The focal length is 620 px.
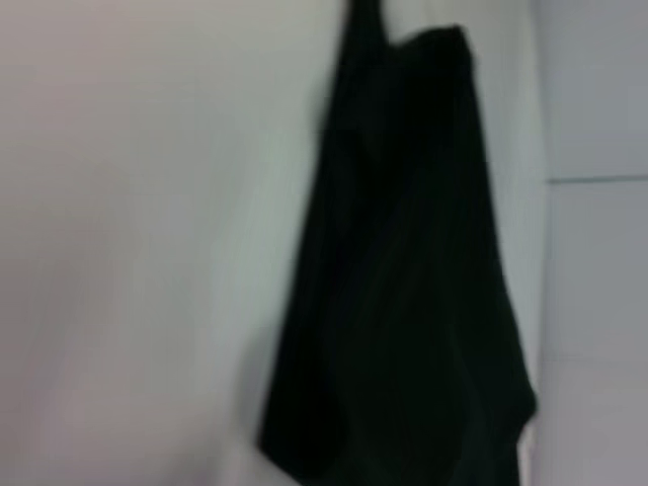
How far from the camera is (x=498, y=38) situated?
2.141ft

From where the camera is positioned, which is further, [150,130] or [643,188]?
[643,188]

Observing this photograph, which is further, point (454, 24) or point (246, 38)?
point (454, 24)

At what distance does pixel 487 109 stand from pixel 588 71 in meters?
0.529

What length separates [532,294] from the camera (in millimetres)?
856

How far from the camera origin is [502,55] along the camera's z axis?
674 millimetres

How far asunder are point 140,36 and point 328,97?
0.116 meters

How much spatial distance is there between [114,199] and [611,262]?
3.331ft

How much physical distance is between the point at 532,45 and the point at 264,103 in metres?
0.855

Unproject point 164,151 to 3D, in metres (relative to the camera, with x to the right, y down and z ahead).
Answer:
(-0.041, -0.026, 0.167)

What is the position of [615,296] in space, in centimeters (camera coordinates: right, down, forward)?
(47.0, 7.9, 98.2)

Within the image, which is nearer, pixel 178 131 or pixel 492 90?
pixel 178 131

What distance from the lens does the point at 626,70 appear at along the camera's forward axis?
0.987m

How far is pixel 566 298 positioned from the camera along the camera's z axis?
1009 mm

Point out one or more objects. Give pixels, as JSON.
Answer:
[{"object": "shirt", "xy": [405, 285]}]

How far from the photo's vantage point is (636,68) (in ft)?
3.214

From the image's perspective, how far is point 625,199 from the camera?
1.075 m

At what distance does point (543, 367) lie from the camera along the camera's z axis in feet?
3.137
